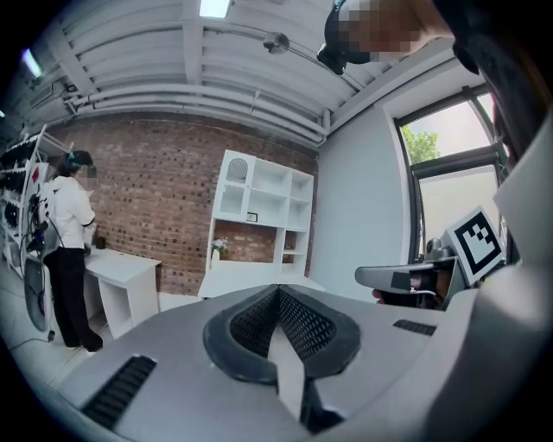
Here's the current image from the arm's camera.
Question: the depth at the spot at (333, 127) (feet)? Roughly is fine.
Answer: About 5 feet.

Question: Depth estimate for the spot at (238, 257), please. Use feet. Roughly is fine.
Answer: About 5 feet.

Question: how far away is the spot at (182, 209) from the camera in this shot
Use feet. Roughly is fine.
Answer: About 4 feet.

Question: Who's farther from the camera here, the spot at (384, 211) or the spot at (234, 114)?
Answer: The spot at (234, 114).

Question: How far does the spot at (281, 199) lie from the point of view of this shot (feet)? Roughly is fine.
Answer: About 5 feet.

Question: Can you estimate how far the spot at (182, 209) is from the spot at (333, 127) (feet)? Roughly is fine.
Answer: About 7 feet.

